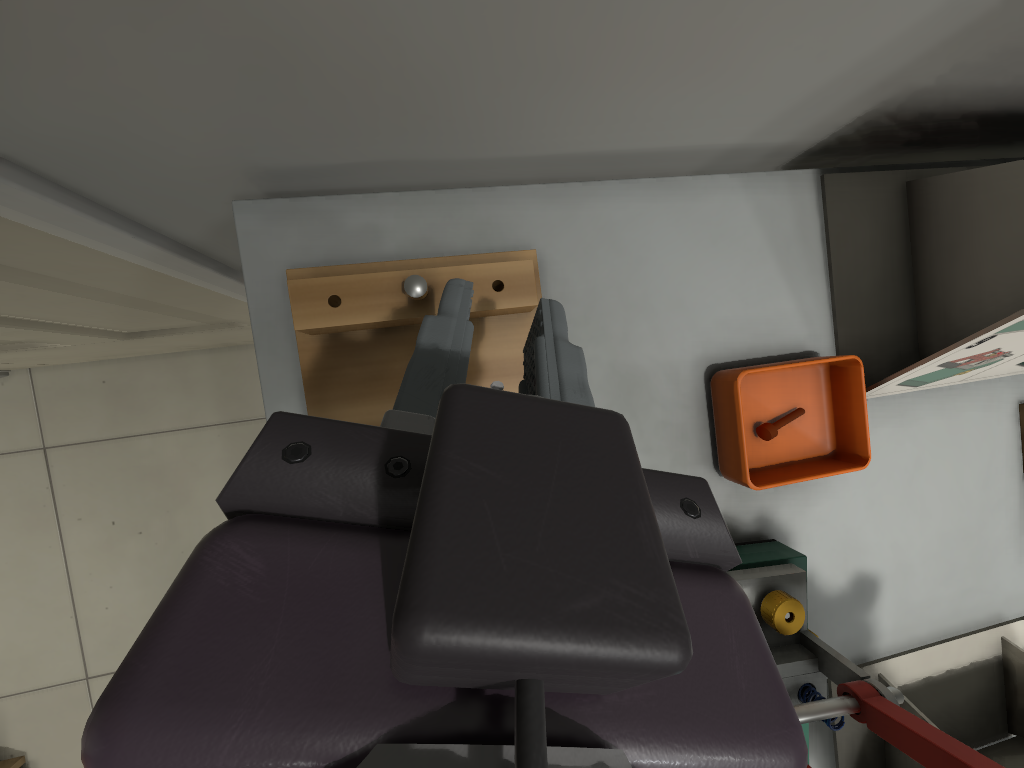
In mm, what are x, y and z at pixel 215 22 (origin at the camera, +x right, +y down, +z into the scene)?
(-119, -145, 145)

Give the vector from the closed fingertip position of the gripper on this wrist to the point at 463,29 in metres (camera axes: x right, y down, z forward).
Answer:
(-0.017, -0.130, 0.006)

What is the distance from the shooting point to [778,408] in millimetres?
300

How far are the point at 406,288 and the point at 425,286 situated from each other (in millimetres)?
11

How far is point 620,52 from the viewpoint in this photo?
18.5 cm

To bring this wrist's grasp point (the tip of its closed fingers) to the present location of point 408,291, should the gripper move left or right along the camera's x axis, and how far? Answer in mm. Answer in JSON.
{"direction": "left", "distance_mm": 54}

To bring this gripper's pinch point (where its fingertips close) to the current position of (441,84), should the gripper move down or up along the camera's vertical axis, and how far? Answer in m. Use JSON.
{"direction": "up", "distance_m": 0.129}

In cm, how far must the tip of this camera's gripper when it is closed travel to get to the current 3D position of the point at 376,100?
14.7

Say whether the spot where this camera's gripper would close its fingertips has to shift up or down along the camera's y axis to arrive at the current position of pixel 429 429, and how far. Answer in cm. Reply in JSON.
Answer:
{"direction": "down", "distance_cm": 3.9}

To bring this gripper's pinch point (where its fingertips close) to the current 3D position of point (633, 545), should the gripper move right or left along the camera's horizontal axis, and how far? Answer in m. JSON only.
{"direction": "right", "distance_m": 0.020}

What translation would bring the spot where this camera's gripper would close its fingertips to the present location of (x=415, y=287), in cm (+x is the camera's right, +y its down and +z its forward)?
(-5.0, -2.6, 5.0)

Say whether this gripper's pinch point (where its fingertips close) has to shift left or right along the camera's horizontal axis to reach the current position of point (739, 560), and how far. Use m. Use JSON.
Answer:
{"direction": "right", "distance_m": 0.050}

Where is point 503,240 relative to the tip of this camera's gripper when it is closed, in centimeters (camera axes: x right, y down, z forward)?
(-0.1, -7.7, 11.1)

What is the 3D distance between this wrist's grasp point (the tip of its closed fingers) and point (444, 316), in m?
0.04

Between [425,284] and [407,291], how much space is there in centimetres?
1.1

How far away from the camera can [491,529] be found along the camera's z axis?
0.133 ft

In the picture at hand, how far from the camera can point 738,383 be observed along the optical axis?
262 millimetres

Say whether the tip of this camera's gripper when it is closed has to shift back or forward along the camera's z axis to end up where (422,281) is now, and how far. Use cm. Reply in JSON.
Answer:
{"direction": "forward", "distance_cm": 5.1}

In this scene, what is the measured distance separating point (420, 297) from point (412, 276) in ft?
0.04

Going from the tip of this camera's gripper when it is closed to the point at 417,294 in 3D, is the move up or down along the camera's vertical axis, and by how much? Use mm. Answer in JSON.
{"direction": "up", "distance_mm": 23}
